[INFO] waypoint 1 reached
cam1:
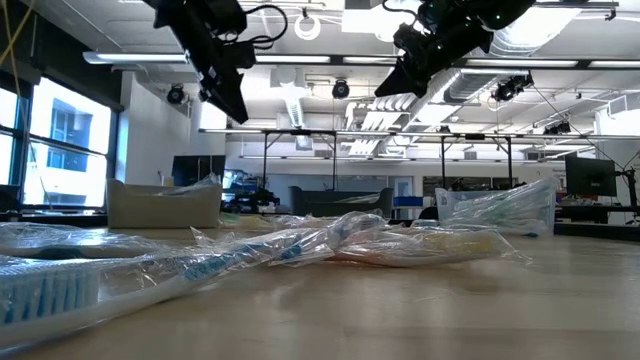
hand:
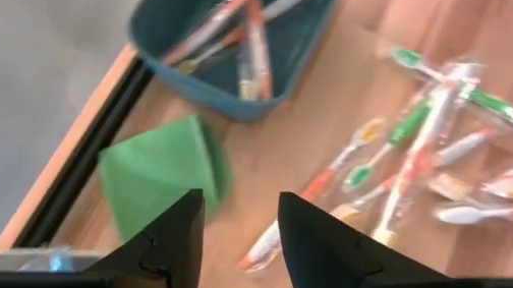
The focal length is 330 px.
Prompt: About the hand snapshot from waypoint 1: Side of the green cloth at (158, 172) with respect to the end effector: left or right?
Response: Left.

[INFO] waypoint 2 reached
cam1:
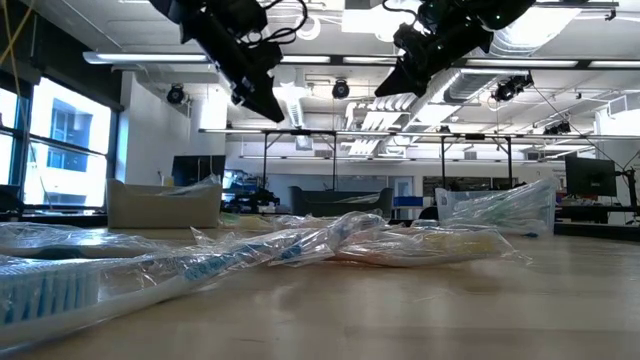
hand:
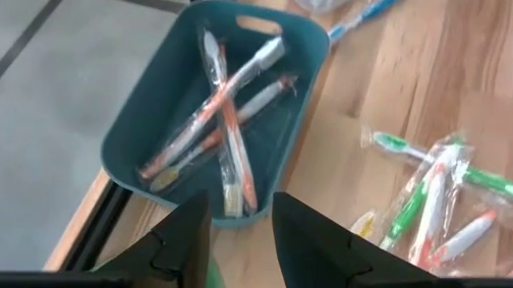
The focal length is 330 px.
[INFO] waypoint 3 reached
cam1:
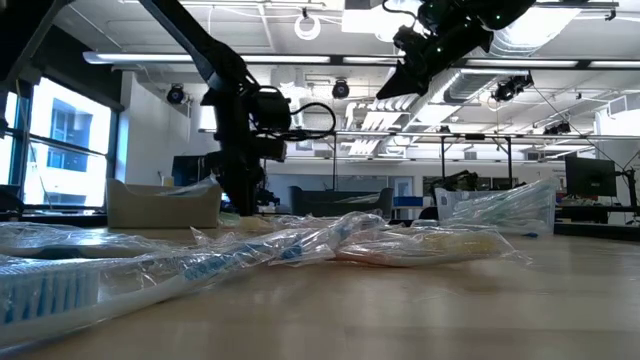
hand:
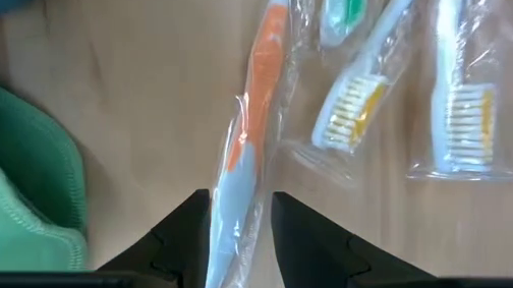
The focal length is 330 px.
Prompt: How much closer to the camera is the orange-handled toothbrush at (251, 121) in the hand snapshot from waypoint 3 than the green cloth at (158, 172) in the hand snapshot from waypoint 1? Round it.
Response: 0.17 metres.

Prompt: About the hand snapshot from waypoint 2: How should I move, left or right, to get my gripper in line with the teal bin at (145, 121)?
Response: Left.

